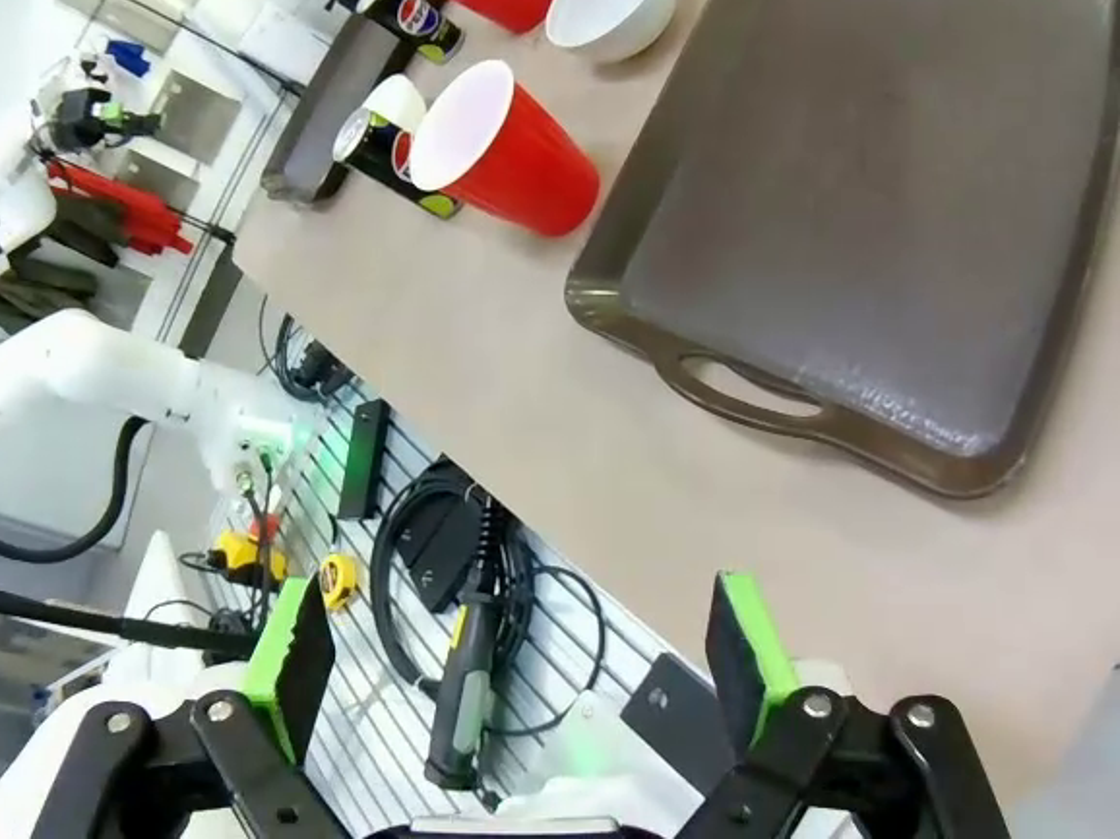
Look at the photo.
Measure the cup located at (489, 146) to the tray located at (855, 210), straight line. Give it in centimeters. 21.1 cm
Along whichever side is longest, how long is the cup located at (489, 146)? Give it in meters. 0.128 m
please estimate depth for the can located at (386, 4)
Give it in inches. 26.2 in
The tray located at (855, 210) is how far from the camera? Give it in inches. 12.7 in
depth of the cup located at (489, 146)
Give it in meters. 0.399 m
